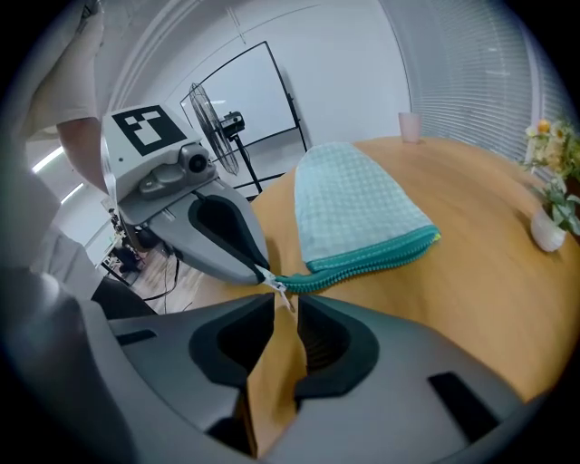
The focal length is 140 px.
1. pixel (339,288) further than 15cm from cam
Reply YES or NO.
NO
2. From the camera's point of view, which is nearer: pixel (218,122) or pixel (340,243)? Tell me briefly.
Pixel (340,243), it seems.
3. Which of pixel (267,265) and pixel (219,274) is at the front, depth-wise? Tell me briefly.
pixel (219,274)
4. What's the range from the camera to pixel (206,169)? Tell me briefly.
Somewhere near 11.0cm.
